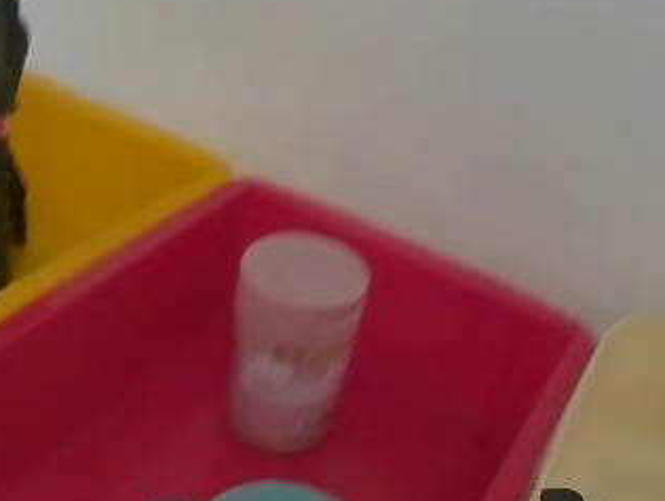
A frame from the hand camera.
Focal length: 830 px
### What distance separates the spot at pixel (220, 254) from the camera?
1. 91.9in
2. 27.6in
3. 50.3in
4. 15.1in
4

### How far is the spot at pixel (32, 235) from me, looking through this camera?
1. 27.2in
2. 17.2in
2

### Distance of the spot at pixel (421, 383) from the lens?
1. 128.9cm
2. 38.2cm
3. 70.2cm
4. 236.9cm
2

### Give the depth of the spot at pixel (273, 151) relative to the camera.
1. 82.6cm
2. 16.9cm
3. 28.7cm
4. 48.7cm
4

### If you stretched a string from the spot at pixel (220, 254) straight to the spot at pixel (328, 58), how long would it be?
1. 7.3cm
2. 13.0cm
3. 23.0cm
2

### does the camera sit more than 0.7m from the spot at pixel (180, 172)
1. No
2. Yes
1

